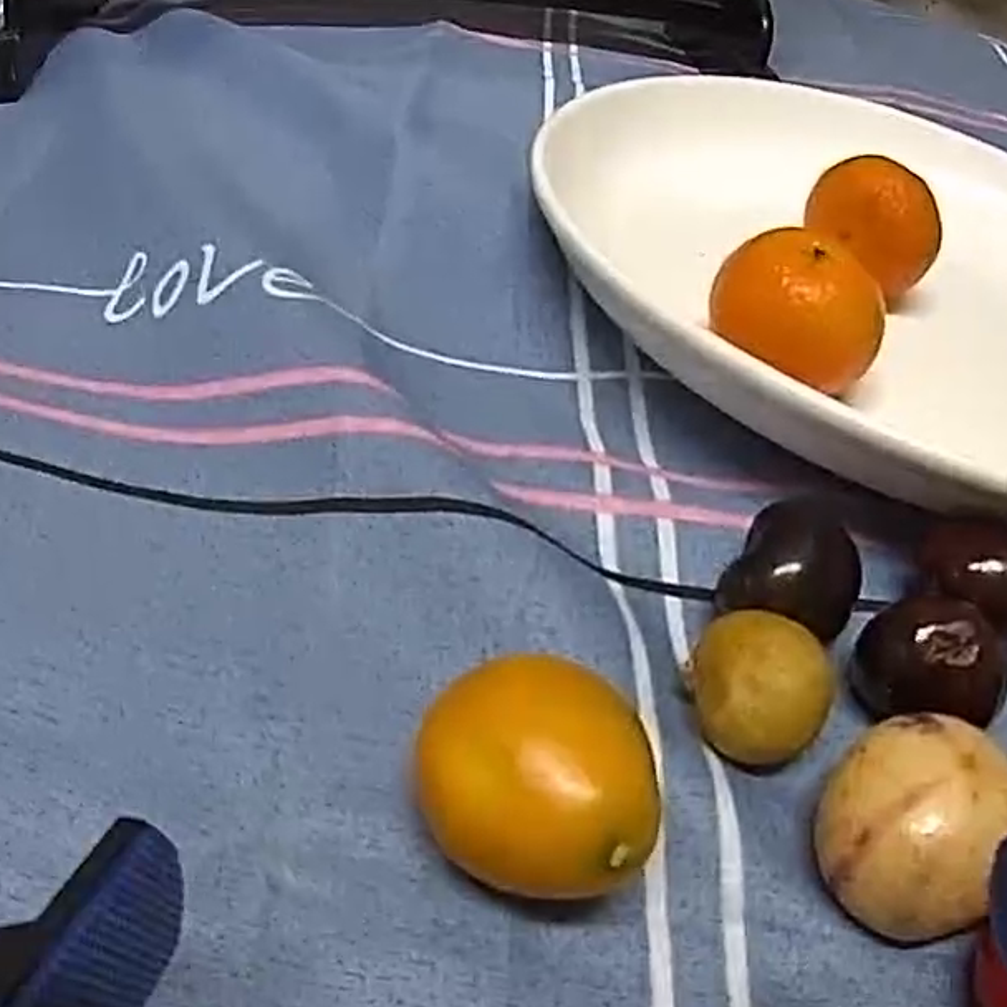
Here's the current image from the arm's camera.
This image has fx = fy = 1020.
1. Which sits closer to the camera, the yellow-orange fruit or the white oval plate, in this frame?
yellow-orange fruit
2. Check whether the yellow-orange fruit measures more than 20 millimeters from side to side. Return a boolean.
true
